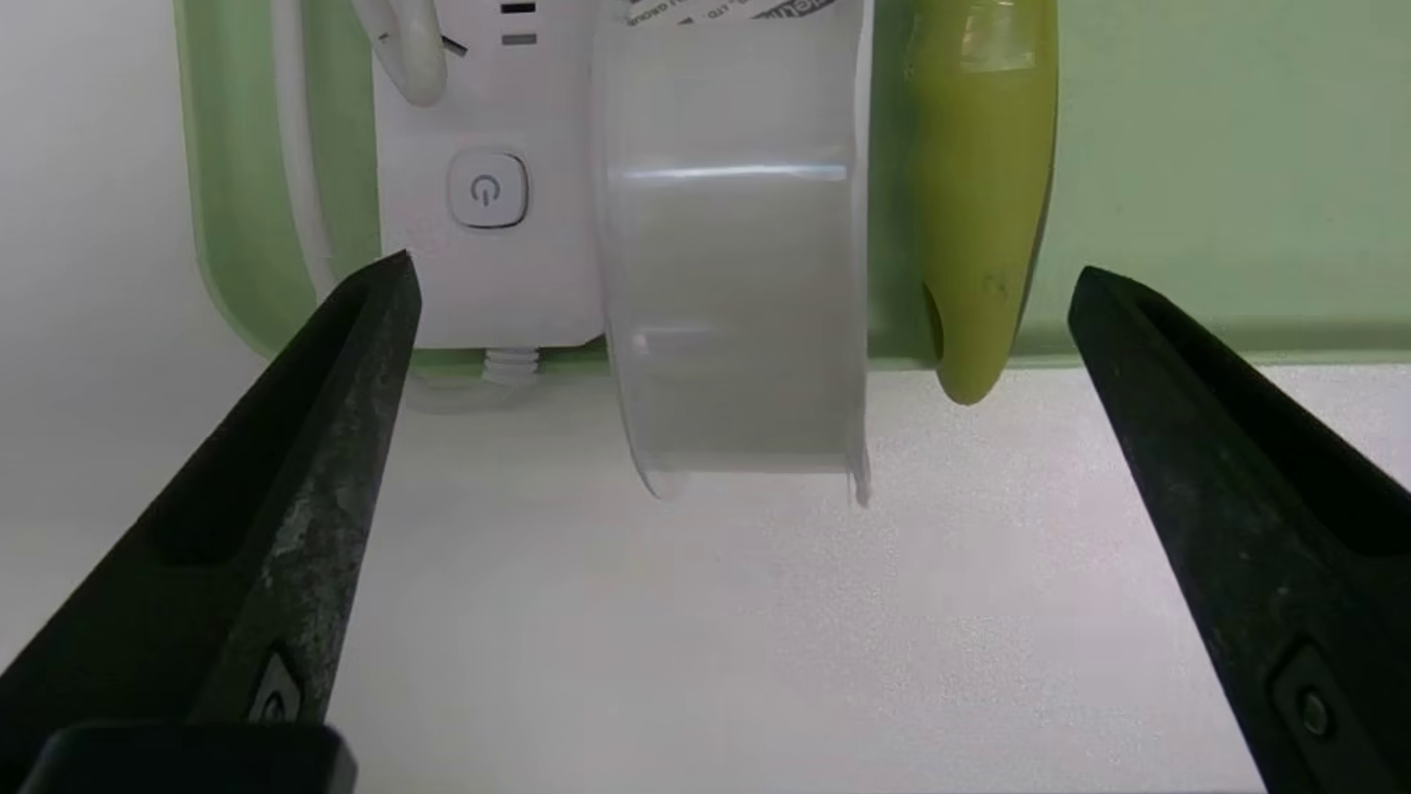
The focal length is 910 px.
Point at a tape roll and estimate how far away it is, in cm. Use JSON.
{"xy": [734, 31], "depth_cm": 12.1}
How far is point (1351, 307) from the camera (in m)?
0.198
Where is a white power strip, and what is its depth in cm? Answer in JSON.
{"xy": [485, 185], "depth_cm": 18.3}
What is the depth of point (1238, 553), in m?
0.087
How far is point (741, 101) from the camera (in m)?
0.116
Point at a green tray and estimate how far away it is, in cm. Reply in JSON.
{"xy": [1312, 171], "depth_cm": 19.6}
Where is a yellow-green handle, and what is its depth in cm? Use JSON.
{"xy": [983, 70], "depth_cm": 16.9}
